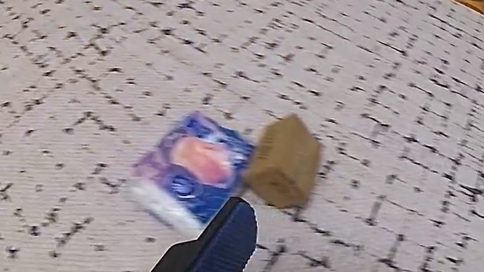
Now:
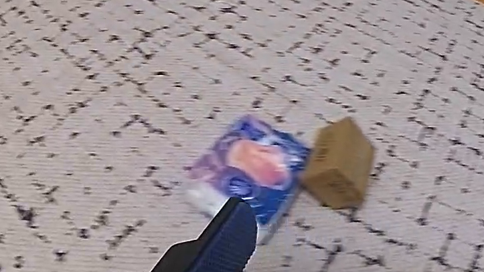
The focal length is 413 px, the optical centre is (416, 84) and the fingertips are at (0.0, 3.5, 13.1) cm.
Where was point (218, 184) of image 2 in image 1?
[161, 182]
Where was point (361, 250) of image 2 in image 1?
[305, 250]
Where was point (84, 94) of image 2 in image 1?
[40, 91]
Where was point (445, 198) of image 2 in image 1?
[396, 198]
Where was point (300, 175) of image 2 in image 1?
[244, 173]
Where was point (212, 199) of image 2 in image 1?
[155, 197]
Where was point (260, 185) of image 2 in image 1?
[203, 183]
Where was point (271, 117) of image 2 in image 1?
[220, 114]
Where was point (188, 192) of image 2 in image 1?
[133, 190]
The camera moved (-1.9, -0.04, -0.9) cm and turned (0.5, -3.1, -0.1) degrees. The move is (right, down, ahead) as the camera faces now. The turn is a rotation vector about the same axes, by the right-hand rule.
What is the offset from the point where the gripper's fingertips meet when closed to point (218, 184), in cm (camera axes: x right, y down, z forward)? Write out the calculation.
Match in image 1: (161, 182)
Lens distortion: too large to triangulate
Depth ≈ 20.3 cm
Right of the camera ≈ -10.8 cm
Down from the camera ≈ 5.5 cm
Offset = (right, down, depth) - fingertips = (-10.8, 5.5, 20.3) - (0.0, 3.5, 13.1) = (-10.8, 2.0, 7.2) cm
If I closed now, would that point be between the fingertips? no
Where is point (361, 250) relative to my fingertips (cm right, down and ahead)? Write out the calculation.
Match in image 1: (305, 250)
Lens distortion: too large to triangulate
Depth ≈ 22.4 cm
Right of the camera ≈ -3.2 cm
Down from the camera ≈ 9.6 cm
Offset = (right, down, depth) - fingertips = (-3.2, 9.6, 22.4) - (0.0, 3.5, 13.1) = (-3.2, 6.1, 9.3) cm
If I closed now, would that point be between the fingertips? no
